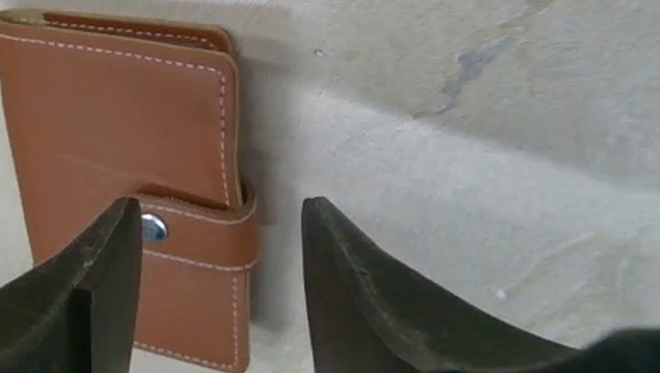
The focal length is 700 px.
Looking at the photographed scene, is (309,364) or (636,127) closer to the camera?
(636,127)

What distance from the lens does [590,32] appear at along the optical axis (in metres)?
0.156

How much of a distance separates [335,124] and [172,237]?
55 millimetres

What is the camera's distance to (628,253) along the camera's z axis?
0.590 feet

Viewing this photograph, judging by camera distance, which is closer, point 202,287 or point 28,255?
point 202,287

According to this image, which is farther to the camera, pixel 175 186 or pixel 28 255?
pixel 28 255

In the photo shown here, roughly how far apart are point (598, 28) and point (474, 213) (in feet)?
0.179

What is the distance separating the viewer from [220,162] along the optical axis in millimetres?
178

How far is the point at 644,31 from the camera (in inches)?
6.02

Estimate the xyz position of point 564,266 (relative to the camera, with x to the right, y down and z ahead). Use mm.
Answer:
(58, 20, 186)

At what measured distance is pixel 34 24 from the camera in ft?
0.586

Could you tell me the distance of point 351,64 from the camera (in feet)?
0.568

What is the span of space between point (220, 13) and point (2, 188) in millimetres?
110

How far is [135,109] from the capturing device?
0.177m

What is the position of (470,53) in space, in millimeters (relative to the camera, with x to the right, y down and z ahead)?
(32, -31, 165)

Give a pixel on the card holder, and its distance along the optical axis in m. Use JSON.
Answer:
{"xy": [130, 176], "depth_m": 0.189}

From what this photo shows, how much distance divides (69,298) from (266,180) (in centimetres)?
11.3

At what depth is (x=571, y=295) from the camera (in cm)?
19.0
